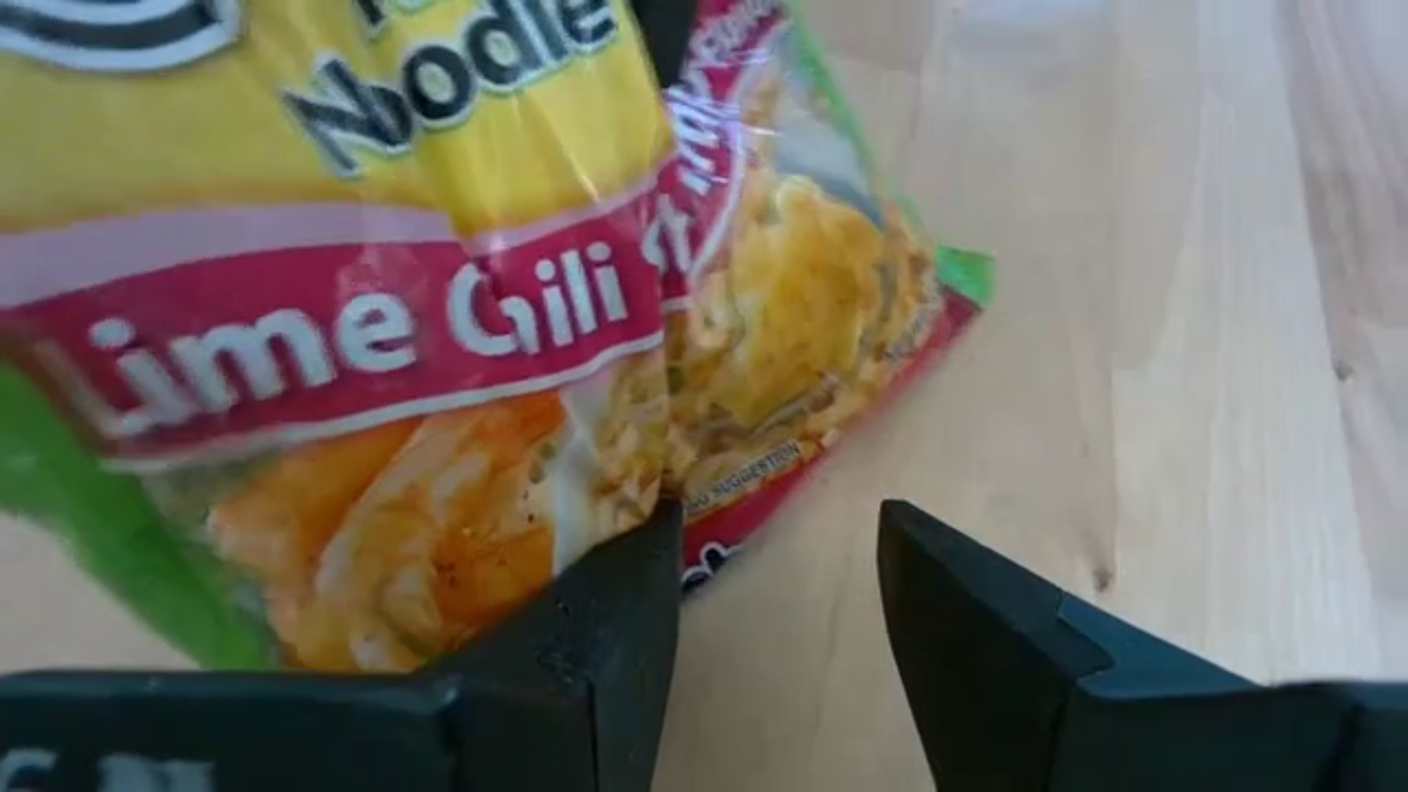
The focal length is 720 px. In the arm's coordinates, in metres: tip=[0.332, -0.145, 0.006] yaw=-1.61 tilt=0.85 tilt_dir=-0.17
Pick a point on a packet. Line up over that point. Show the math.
Packet: pixel (335, 410)
Where the gripper would land: (756, 557)
Error right in the picture ≈ -0.053 m
Error up in the picture ≈ -0.002 m
Picture right, in the arm's axes = (cos(yaw), sin(yaw)) = (cos(-1.61), sin(-1.61)) = (-0.039, -0.999)
Picture up, in the arm's axes = (-sin(yaw), cos(yaw)) = (0.999, -0.039)
Move = error right × picture right + error up × picture up = -0.053 × (-0.039, -0.999) + (-0.002) × (0.999, -0.039) = (0.000, 0.053) m
Goal = tip + move = (0.332, -0.145) + (0.000, 0.053) = (0.332, -0.092) m
Length of the move = √(0.000² + 0.053²) = 0.053 m
Lined up before the move (within 0.02 m)? 0.053 ≥ 0.02, so no
